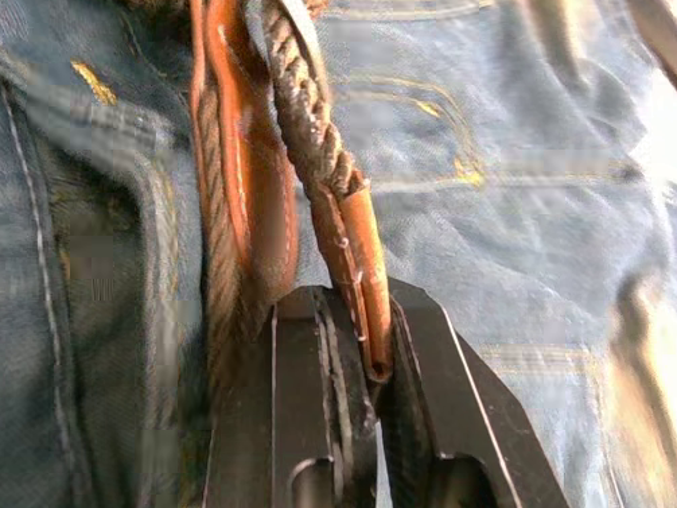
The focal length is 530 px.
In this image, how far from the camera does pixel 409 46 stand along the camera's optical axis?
0.225 m

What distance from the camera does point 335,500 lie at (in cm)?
6.4

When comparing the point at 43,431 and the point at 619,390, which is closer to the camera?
the point at 43,431

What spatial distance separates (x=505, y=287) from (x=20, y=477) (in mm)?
181

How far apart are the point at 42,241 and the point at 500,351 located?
6.43 inches

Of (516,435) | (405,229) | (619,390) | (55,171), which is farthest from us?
(619,390)

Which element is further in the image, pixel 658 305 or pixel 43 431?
pixel 658 305

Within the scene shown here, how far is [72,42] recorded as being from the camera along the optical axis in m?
0.127

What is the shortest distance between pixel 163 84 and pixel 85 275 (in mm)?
57

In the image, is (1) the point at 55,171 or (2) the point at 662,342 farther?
(2) the point at 662,342

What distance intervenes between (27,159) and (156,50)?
50 mm

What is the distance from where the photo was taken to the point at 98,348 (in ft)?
0.359

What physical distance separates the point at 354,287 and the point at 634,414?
0.780 ft

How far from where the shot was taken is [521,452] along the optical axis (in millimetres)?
61

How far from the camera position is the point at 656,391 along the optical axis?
275 mm

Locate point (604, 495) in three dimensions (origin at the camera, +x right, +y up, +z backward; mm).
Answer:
(112, -102, -224)

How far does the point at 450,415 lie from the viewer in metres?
0.062

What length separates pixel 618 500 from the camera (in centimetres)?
22.9

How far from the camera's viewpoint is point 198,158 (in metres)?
0.091

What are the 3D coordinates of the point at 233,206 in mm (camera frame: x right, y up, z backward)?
(-18, 8, -89)

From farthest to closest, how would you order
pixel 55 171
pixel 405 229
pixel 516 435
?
pixel 405 229 → pixel 55 171 → pixel 516 435

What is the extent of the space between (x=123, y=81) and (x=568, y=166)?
0.726 feet

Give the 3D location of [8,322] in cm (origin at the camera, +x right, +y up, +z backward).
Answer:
(-6.7, -1.4, -10.2)
